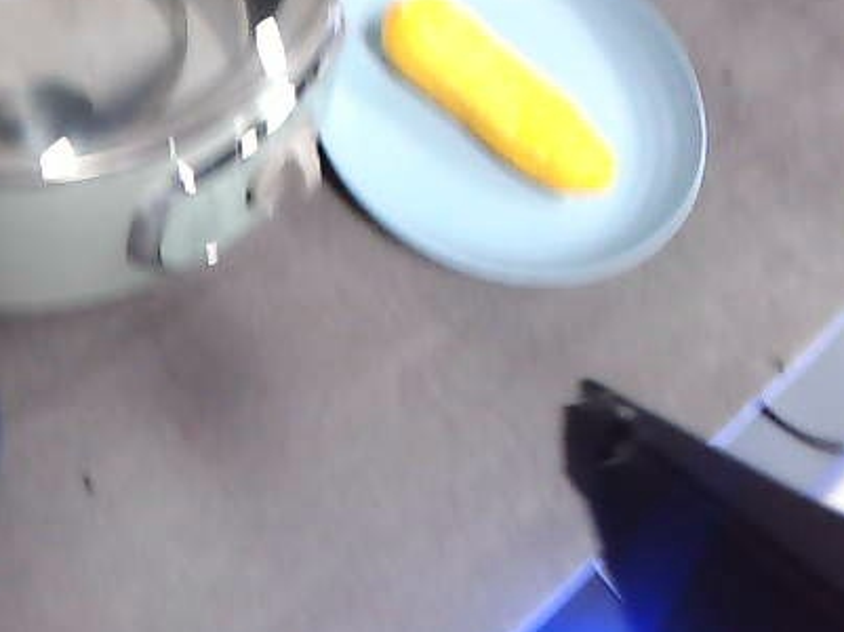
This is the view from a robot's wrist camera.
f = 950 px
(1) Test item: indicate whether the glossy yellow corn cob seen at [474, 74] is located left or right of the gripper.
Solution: right
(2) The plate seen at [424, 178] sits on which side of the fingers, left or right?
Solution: right
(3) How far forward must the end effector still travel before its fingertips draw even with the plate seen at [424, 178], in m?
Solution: roughly 0.320 m
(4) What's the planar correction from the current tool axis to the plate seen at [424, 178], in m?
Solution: 0.068 m right, 0.068 m down
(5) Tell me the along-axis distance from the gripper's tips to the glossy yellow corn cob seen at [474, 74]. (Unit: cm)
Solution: roughly 33.8 cm
